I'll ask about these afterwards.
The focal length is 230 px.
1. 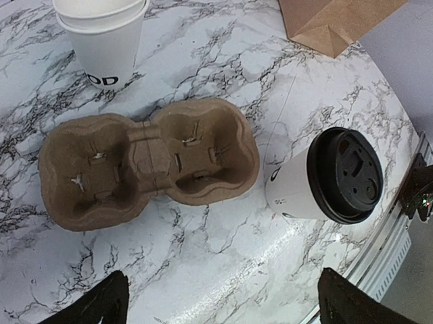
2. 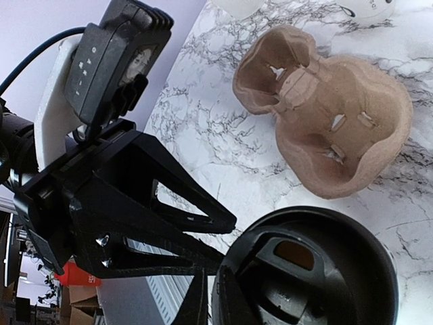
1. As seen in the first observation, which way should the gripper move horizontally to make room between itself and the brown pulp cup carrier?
right
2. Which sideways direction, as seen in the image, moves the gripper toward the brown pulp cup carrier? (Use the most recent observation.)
right
